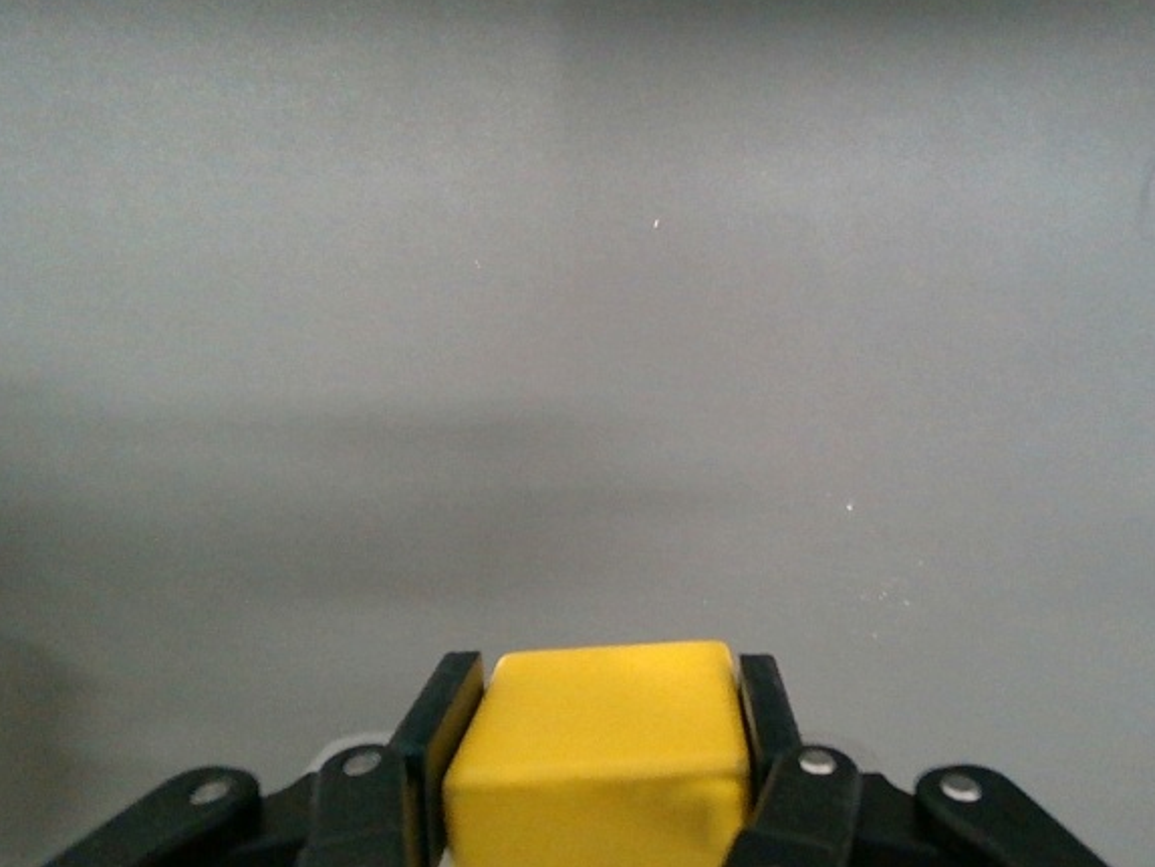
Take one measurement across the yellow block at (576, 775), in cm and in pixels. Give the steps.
Physical span ≈ 4.8 cm
Edge pixels: (446, 775), (746, 775)
Span in pixels = 746 - 446 = 300 px
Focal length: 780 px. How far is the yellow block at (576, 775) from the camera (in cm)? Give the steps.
Distance from the camera = focal length × physical span / span in pixels = 780 × 4.8 / 300 = 12.5 cm
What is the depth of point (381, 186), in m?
0.508
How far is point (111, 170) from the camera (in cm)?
51.4
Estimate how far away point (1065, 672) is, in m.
0.573
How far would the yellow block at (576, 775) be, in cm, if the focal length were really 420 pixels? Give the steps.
Distance from the camera = focal length × physical span / span in pixels = 420 × 4.8 / 300 = 6.7 cm
